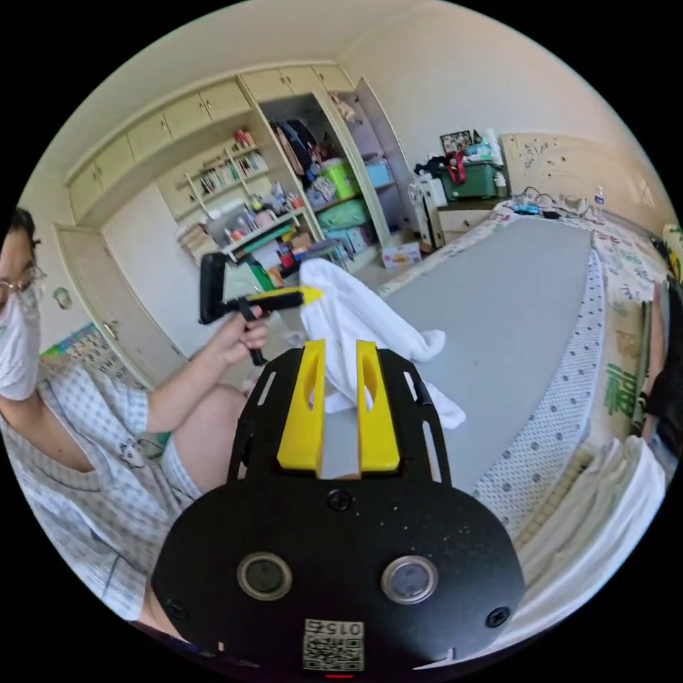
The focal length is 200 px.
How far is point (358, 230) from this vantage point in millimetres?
3116

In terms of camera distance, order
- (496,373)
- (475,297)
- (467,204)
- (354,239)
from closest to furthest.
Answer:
(496,373) → (475,297) → (467,204) → (354,239)

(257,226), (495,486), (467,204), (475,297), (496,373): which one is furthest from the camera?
(257,226)

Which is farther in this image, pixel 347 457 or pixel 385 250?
pixel 385 250

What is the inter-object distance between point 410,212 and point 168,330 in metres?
4.86

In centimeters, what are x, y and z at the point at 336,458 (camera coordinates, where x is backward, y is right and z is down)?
(-38.8, -1.5, 22.9)

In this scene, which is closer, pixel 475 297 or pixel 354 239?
pixel 475 297

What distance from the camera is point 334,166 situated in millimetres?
2360

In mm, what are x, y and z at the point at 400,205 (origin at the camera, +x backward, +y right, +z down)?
(-3242, 1092, -2757)

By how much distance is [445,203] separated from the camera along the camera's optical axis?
6.817 ft

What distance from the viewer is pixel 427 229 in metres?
2.45

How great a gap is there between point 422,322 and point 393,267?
8.316ft

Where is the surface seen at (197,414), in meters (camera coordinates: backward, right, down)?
(-0.503, -0.444, 0.199)

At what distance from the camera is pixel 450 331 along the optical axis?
0.52m

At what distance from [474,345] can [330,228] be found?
10.230 feet

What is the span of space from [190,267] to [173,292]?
50.6 cm

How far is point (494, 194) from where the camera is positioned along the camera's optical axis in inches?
62.00

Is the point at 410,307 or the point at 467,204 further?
the point at 467,204

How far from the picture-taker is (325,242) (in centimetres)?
221.9

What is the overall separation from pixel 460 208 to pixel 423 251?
84.3 centimetres

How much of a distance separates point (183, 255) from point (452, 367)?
3876mm

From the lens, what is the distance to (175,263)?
8.148 ft

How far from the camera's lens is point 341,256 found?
2943 mm
